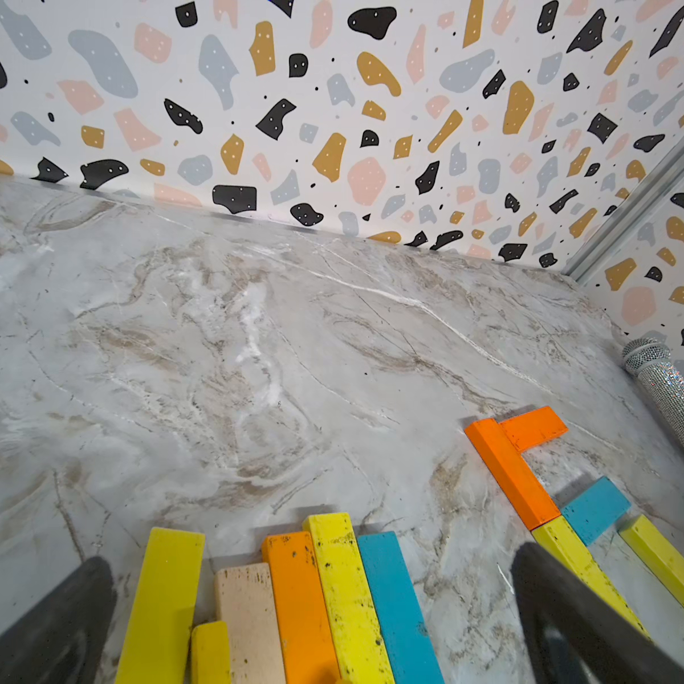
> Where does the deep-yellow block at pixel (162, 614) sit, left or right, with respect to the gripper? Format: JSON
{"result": "left"}
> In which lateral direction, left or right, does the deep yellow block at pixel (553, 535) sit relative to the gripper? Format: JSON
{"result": "right"}
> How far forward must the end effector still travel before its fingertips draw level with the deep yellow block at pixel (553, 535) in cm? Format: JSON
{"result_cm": 14}
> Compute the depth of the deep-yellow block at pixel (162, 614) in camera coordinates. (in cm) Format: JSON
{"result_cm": 19}
